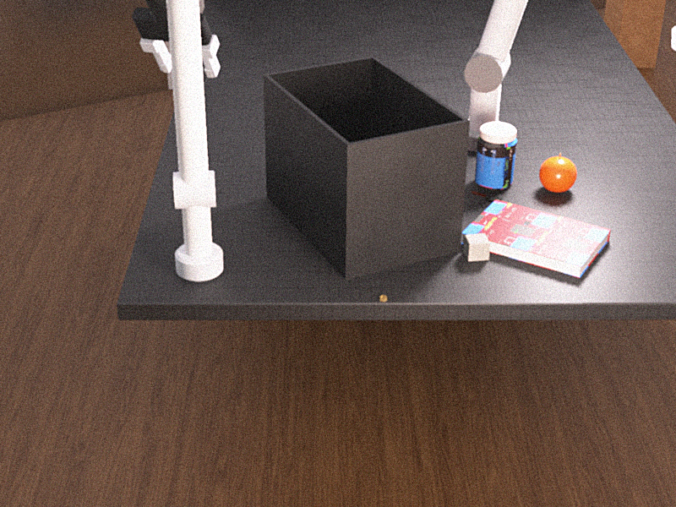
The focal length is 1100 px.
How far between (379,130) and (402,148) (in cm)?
29.7

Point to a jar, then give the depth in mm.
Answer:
[495,155], 1861 mm

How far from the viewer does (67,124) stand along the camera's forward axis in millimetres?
3770

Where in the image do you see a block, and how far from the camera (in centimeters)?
(477, 247), 167.7 centimeters

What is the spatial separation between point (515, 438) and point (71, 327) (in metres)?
1.112

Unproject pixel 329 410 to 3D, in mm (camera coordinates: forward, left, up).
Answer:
(2431, 20, -346)

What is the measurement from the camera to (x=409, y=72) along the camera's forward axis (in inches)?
93.90

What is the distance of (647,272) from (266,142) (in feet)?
2.103

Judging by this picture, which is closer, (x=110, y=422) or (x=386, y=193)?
(x=386, y=193)

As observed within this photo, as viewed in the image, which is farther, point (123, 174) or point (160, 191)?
point (123, 174)

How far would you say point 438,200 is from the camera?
164.9 centimetres

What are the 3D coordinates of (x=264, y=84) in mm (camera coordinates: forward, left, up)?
(1763, 117, 270)

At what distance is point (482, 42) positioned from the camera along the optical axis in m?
1.953

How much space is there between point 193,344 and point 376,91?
1026 millimetres

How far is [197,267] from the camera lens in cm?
161.4

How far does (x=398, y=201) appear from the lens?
63.56 inches

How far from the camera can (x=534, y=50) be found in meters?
2.513

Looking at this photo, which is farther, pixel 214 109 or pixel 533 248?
pixel 214 109

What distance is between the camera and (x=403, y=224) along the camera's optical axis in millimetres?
1639
